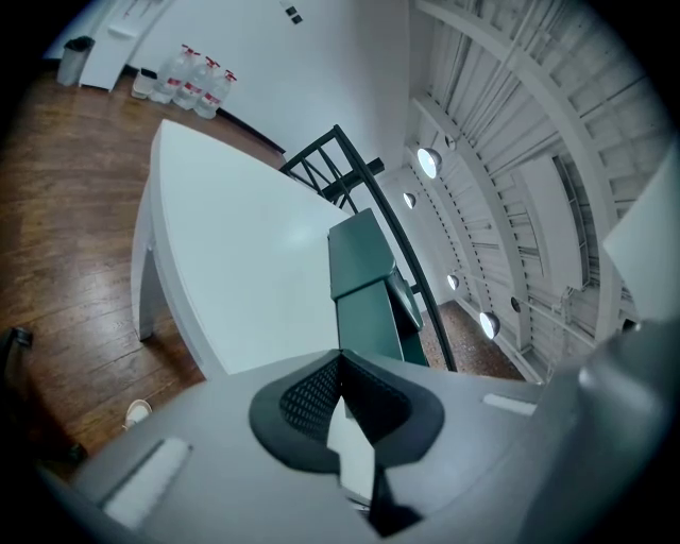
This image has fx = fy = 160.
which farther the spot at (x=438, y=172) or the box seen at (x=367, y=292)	spot at (x=438, y=172)
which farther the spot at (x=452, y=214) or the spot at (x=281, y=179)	spot at (x=452, y=214)
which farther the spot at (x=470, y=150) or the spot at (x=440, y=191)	spot at (x=440, y=191)
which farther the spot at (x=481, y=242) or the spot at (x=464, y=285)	spot at (x=464, y=285)
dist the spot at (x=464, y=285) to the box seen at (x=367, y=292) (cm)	486
